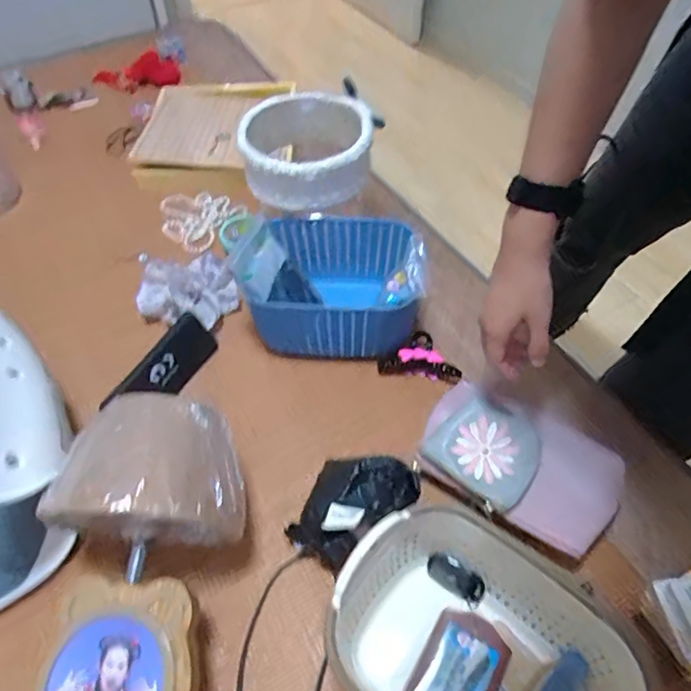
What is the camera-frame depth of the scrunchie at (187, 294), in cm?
75.0
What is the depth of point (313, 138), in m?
0.681
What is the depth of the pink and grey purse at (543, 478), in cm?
57.9
